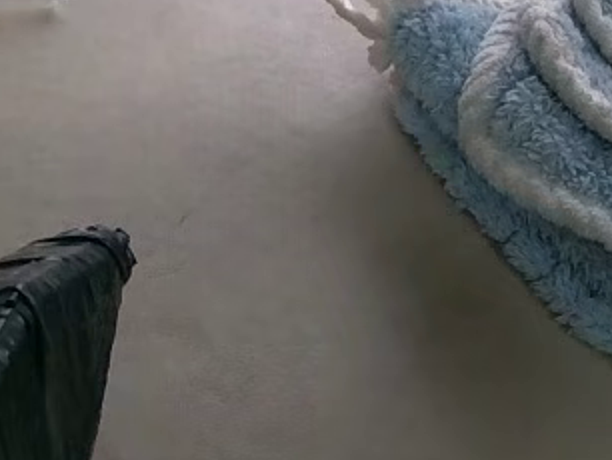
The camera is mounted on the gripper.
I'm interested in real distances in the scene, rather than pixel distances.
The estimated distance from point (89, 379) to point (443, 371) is 3 inches.
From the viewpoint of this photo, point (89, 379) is 4 inches away.
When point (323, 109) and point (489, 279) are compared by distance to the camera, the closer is point (489, 279).
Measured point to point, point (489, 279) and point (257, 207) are 2 inches apart.
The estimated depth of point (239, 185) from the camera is 7 inches.
